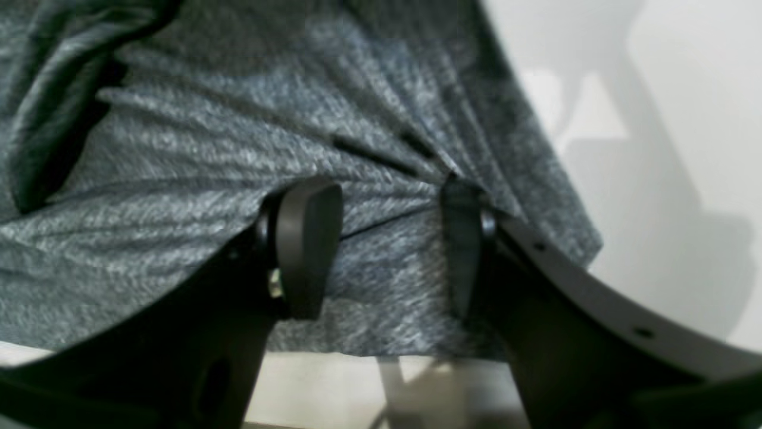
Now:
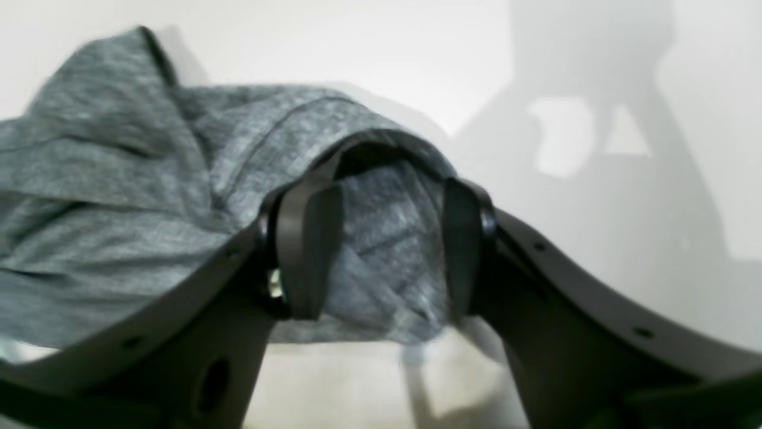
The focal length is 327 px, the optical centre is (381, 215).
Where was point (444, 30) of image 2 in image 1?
out of view
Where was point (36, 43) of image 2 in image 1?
out of view
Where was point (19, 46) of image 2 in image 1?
out of view
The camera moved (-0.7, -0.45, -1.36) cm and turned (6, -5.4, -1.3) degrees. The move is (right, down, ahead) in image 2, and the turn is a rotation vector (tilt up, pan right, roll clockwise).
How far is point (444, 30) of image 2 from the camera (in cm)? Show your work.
Same point in image 1: out of view, so can't triangulate
Estimated depth ≈ 15.1 cm
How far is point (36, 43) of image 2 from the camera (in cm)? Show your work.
Same point in image 1: out of view, so can't triangulate
Estimated depth ≈ 19.6 cm
